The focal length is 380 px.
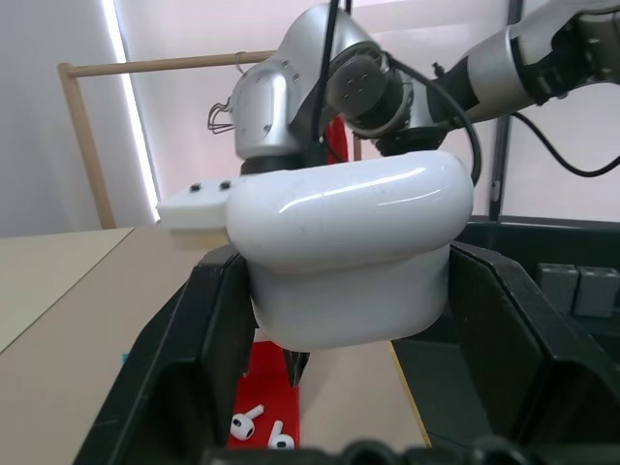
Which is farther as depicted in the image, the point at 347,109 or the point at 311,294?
the point at 347,109

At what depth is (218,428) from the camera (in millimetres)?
70

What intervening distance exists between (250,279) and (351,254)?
0.093 feet

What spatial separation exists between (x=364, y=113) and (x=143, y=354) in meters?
0.268

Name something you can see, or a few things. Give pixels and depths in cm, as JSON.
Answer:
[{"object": "case", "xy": [349, 251], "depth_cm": 7.8}]

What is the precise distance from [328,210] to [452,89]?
29.4 centimetres

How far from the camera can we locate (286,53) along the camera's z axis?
0.271 meters

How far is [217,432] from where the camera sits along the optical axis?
7.0cm

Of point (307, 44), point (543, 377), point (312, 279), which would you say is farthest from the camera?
point (307, 44)

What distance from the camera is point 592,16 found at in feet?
0.813

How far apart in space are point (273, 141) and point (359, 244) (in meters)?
0.199

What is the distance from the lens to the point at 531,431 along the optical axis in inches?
2.55

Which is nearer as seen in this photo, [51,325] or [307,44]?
[307,44]

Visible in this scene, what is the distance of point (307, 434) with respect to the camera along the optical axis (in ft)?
0.832

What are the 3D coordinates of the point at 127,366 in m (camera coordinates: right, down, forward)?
(-0.030, 0.022, 0.062)

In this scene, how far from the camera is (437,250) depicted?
3.49 inches

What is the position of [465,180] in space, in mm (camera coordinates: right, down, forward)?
(32, -11, 79)

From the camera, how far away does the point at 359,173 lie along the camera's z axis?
79 millimetres
